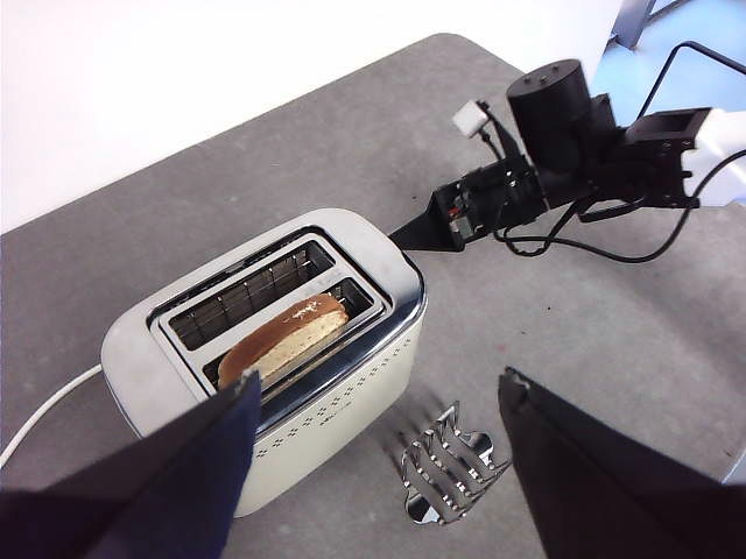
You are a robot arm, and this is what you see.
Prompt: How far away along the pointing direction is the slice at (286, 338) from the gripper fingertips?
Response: 21.4 cm

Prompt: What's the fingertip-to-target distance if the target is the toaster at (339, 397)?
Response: 29.6 cm

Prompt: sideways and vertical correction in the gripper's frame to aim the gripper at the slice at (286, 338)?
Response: left by 6.6 cm, down by 9.4 cm

